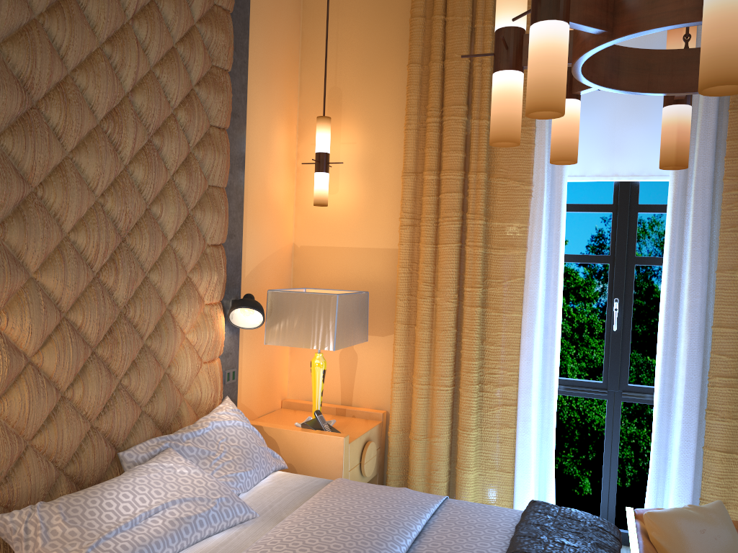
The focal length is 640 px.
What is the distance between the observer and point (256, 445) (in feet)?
10.0

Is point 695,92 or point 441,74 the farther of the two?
point 441,74

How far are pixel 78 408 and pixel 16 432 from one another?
0.88 ft

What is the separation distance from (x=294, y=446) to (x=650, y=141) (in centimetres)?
261

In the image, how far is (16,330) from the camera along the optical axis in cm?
214

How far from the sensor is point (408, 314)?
3.73 meters

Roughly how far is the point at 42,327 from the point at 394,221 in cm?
220

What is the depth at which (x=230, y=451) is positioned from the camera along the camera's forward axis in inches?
115

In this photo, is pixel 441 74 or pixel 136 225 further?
pixel 441 74

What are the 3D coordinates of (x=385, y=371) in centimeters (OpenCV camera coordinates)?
(10, 51, 397)

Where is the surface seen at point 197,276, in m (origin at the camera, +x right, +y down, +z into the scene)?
(-0.82, -0.06, 3.07)

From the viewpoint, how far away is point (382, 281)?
3958mm

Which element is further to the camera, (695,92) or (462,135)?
(462,135)

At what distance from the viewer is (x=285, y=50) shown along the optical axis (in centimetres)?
393

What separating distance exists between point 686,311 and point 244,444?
229 centimetres

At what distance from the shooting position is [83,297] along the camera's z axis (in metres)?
2.42

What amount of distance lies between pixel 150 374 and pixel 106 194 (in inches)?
31.1

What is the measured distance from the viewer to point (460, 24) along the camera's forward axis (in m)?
3.54

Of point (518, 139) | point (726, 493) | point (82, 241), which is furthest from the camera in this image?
point (726, 493)

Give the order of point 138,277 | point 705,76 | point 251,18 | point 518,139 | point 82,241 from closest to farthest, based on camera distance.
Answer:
point 705,76, point 518,139, point 82,241, point 138,277, point 251,18

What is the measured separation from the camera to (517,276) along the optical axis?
11.5 ft

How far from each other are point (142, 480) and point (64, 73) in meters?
1.52

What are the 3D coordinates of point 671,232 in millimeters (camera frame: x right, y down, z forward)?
(1561, -295, 3299)
